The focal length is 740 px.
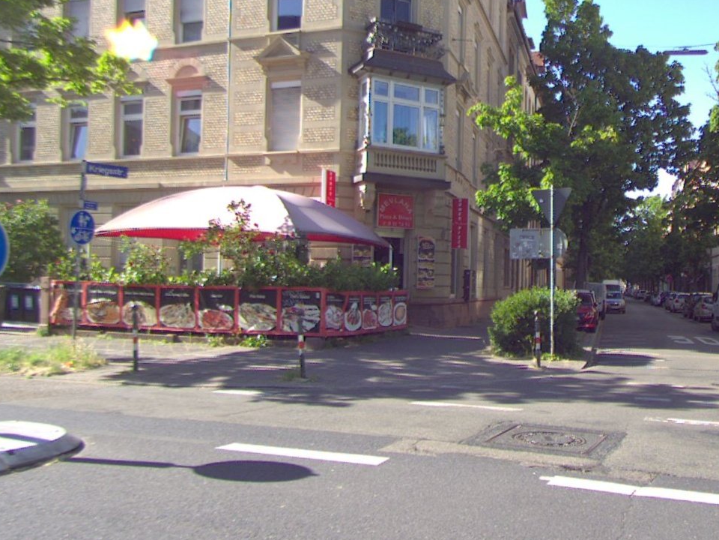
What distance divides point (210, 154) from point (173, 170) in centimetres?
156

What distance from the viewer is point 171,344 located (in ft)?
55.5

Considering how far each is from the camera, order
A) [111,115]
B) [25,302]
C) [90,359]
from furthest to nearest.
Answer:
1. [111,115]
2. [25,302]
3. [90,359]

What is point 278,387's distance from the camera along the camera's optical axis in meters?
10.7

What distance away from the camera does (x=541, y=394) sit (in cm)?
959

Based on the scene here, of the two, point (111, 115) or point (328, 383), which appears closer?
point (328, 383)

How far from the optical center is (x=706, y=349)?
1786cm

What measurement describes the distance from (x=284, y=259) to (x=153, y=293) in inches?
132

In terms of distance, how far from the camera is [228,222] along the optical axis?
17.6 metres

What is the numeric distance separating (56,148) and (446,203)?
14.0 meters

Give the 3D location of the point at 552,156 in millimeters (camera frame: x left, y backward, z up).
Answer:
(-5400, -20302, 3075)

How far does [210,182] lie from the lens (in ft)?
81.3

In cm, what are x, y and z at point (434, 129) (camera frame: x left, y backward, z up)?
(-240, -2356, 428)

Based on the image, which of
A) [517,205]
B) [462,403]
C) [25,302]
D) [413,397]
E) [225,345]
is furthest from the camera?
[25,302]

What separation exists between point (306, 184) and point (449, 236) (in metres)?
4.81

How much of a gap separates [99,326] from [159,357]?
18.3 ft

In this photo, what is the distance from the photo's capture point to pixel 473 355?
1465 centimetres

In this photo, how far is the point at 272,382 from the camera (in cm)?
1101

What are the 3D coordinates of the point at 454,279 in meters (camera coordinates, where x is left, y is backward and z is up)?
(-3.50, -26.74, -0.32)

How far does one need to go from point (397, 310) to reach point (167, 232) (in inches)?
266

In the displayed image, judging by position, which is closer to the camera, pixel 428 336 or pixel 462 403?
pixel 462 403

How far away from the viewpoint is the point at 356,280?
57.1 feet
